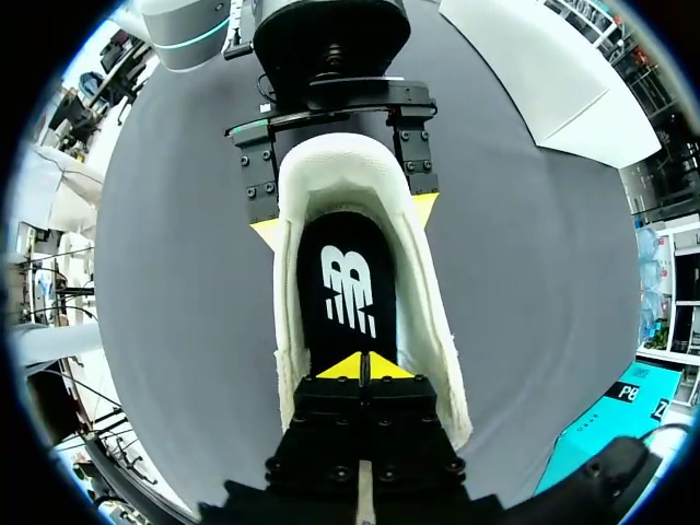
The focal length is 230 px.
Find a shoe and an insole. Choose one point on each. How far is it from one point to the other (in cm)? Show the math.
Shoe: pixel (353, 261), depth ≈ 13.9 cm
Insole: pixel (346, 284), depth ≈ 13.9 cm
Difference in the image plane ≈ 1.5 cm
Depth difference = 13.9 − 13.9 = 0.0 cm
Total distance = √(difference in the image plane² + depth difference²) = √(1.5² + 0.0²) = 1.5 cm
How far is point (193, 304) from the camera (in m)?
0.169
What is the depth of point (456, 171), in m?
0.185
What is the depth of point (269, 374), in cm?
16.9
